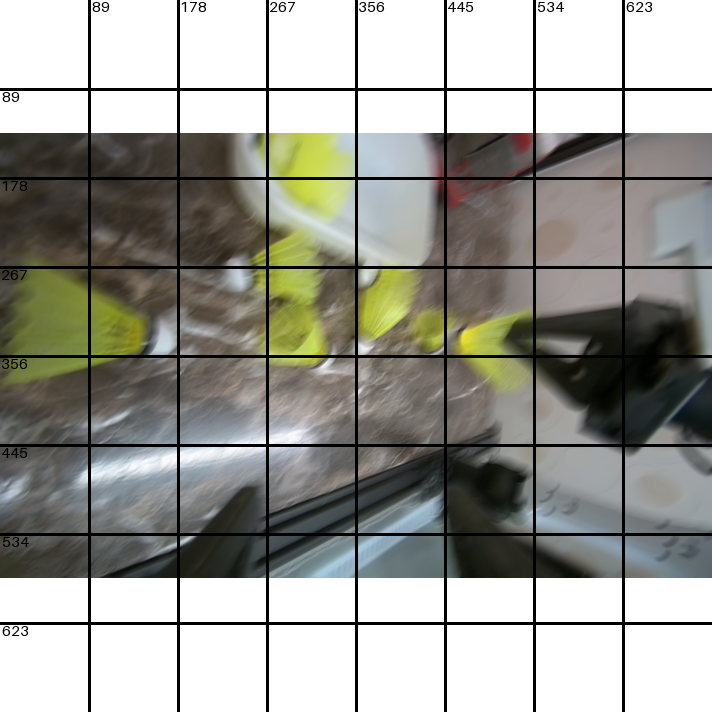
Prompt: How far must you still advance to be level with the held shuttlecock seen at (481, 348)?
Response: 13.6 cm.

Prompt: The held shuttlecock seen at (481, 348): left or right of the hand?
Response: Right.

